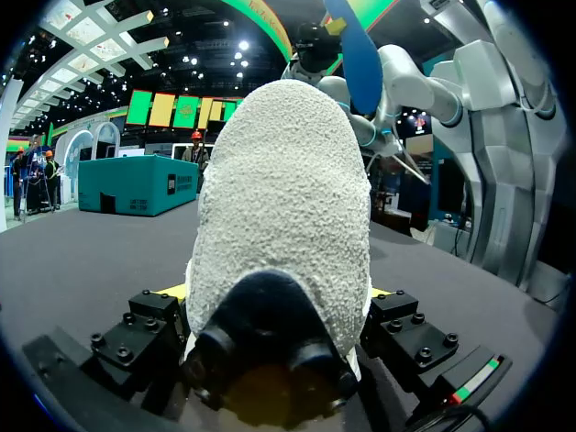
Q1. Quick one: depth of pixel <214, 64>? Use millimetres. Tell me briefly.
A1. The camera sees pixel <214, 64> at a depth of 3906 millimetres.

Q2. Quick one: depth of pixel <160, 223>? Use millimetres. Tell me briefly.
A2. The camera sees pixel <160, 223> at a depth of 329 millimetres.

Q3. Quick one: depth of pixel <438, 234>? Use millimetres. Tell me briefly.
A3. The camera sees pixel <438, 234> at a depth of 955 millimetres.

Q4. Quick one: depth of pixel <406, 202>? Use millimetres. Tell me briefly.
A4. The camera sees pixel <406, 202> at a depth of 3579 millimetres.

